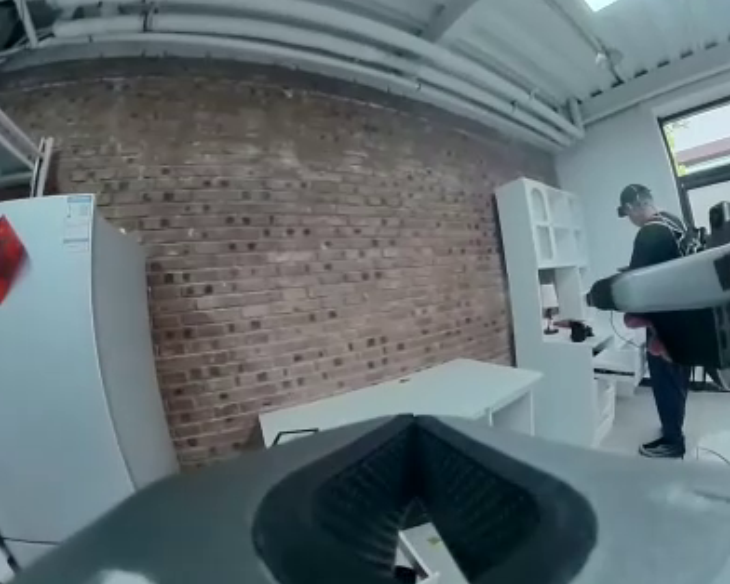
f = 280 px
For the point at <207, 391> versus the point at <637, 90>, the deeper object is the point at <637, 90>.
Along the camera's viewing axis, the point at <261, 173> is 1.24 m out.
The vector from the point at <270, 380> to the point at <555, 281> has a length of 2.26 m.
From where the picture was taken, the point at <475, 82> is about 1.47 m away.
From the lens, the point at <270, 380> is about 1.23 m away.
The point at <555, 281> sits 2.07 m from the camera.
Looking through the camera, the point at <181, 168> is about 1.09 m away.
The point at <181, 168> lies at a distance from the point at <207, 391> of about 0.97 m.
